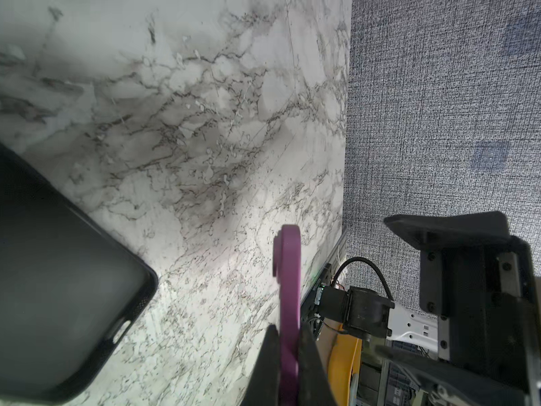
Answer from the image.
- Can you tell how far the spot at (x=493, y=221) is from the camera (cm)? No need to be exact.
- ~15 cm
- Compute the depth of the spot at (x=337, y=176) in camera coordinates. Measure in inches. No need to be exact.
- ~23 in
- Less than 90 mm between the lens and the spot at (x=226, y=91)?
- no
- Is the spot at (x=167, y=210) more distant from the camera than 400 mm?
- no
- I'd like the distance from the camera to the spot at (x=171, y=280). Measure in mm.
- ~179 mm
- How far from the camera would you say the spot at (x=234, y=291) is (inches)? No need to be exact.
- ~10 in
